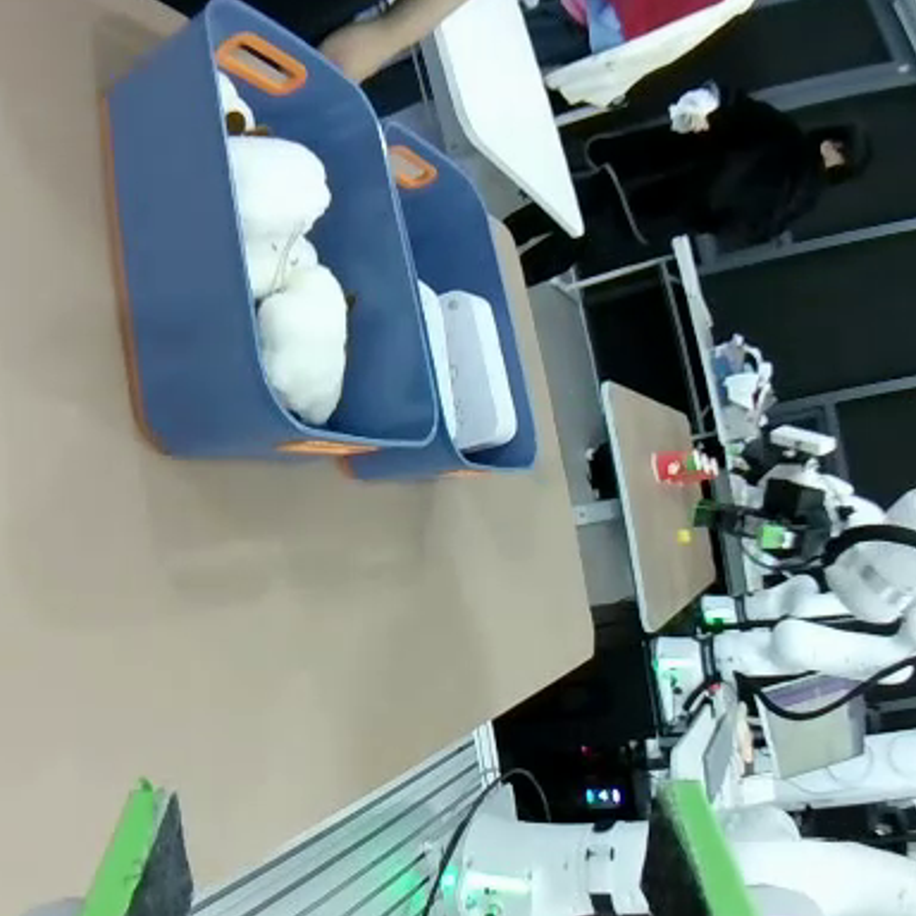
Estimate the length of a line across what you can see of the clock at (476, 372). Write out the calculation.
Physical size ≈ 13.6 cm
Endpoints: (468, 294), (485, 448)
Size in the image = sqrt((485 - 468)^2 + (448 - 294)^2) = 155 px
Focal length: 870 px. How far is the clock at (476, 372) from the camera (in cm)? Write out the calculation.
Distance = focal length * physical size / size in the image = 870 * 13.6 / 155 = 76.3 cm
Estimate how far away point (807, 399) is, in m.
4.45
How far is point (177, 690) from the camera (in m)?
0.46
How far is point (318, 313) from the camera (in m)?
0.54
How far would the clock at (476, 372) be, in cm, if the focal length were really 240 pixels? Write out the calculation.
Distance = focal length * physical size / size in the image = 240 * 13.6 / 155 = 21.1 cm
